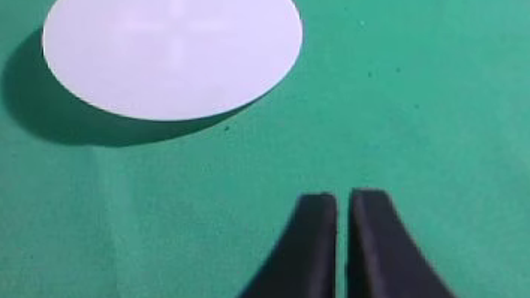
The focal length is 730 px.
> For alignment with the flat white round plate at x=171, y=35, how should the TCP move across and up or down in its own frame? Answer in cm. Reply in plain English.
Shift 7.9 cm to the left and 4.3 cm down.
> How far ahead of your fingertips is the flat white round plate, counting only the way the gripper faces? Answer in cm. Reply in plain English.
Roughly 22.4 cm ahead of the tips.
